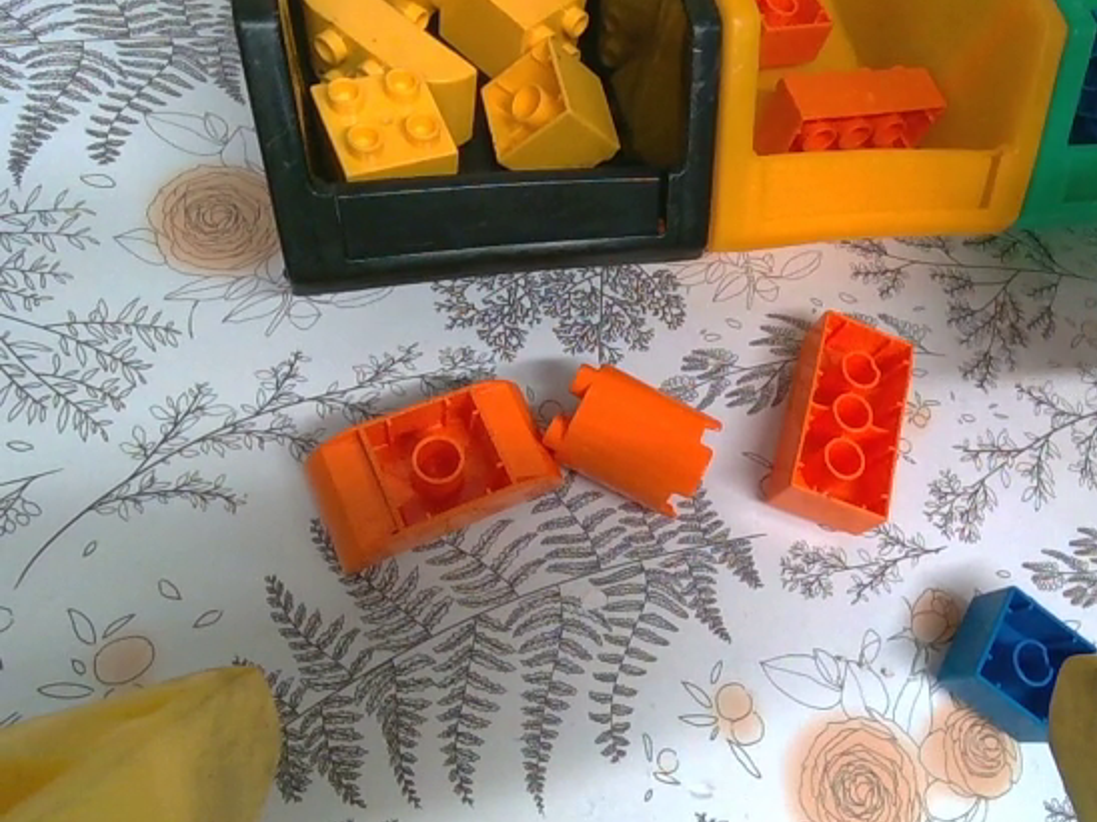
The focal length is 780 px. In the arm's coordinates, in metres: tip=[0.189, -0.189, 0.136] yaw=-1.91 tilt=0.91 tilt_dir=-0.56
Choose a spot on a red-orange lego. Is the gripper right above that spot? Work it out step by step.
Red-orange lego: pixel (415, 473)
Going straight down, the gripper lands at: (530, 737)
Gap right in the picture ≈ -0.036 m
Gap up in the picture ≈ 0.062 m
Picture right, in the arm's axes = (cos(yaw), sin(yaw)) = (cos(-1.91), sin(-1.91)) = (-0.333, -0.943)
Picture up, in the arm's axes = (-sin(yaw), cos(yaw)) = (0.943, -0.333)
Move = gap right · picture right + gap up · picture up = -0.036 · (-0.333, -0.943) + 0.062 · (0.943, -0.333) = (0.070, 0.013) m
New position = tip + move = (0.189, -0.189) + (0.070, 0.013) = (0.259, -0.176) m
Distance to move = √(0.070² + 0.013²) = 0.071 m
Lined up (within 0.02 m)? 0.071 ≥ 0.02, so no
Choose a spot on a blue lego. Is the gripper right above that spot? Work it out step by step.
Blue lego: pixel (1011, 647)
Going straight down, the gripper lands at: (530, 737)
Gap right in the picture ≈ 0.135 m
Gap up in the picture ≈ 0.023 m
Picture right, in the arm's axes = (cos(yaw), sin(yaw)) = (cos(-1.91), sin(-1.91)) = (-0.333, -0.943)
Picture up, in the arm's axes = (-sin(yaw), cos(yaw)) = (0.943, -0.333)
Move = gap right · picture right + gap up · picture up = 0.135 · (-0.333, -0.943) + 0.023 · (0.943, -0.333) = (-0.023, -0.135) m
New position = tip + move = (0.189, -0.189) + (-0.023, -0.135) = (0.166, -0.324) m
Distance to move = √((-0.023)² + (-0.135)²) = 0.137 m
Lined up (within 0.02 m)? 0.137 ≥ 0.02, so no
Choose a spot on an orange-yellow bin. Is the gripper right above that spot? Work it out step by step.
Orange-yellow bin: pixel (953, 3)
Going straight down, the gripper lands at: (530, 737)
Gap right in the picture ≈ 0.130 m
Gap up in the picture ≈ 0.241 m
Picture right, in the arm's axes = (cos(yaw), sin(yaw)) = (cos(-1.91), sin(-1.91)) = (-0.333, -0.943)
Picture up, in the arm's axes = (-sin(yaw), cos(yaw)) = (0.943, -0.333)
Move = gap right · picture right + gap up · picture up = 0.130 · (-0.333, -0.943) + 0.241 · (0.943, -0.333) = (0.184, -0.203) m
New position = tip + move = (0.189, -0.189) + (0.184, -0.203) = (0.373, -0.392) m
Distance to move = √(0.184² + (-0.203)²) = 0.274 m
Lined up (within 0.02 m)? 0.274 ≥ 0.02, so no
